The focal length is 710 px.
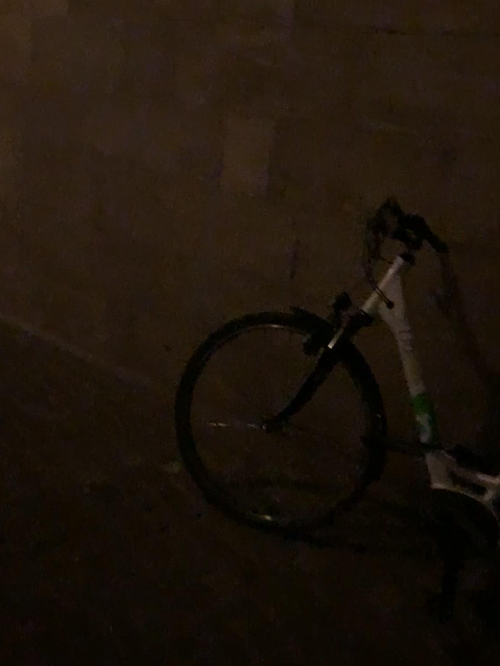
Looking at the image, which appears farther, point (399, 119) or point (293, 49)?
point (293, 49)

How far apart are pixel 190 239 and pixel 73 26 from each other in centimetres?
113

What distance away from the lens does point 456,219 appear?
7.30 feet

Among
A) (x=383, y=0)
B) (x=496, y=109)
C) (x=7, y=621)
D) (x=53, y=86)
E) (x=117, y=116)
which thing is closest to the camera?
(x=7, y=621)

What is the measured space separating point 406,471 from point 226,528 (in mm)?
672

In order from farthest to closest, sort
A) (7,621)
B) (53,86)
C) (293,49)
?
(53,86) → (293,49) → (7,621)

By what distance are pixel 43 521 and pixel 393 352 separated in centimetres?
129

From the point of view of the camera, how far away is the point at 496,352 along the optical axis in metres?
2.20

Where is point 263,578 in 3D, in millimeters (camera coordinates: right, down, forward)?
(39, 711, 2036)

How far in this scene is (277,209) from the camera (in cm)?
264

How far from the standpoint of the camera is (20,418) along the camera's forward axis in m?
2.79

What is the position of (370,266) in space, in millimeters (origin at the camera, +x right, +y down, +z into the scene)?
(404, -226, 2372)

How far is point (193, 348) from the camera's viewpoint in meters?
3.01

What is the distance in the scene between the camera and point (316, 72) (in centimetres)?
246

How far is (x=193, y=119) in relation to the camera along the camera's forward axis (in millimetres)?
2830

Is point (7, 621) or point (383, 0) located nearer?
point (7, 621)

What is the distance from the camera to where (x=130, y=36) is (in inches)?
117

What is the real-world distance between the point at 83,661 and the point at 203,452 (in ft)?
3.69

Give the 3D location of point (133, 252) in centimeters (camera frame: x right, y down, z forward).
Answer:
(-51, -35, 314)

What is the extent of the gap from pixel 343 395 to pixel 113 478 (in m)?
0.88

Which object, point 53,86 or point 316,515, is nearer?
point 316,515

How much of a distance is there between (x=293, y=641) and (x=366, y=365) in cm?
97

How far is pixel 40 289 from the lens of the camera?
3.60 metres
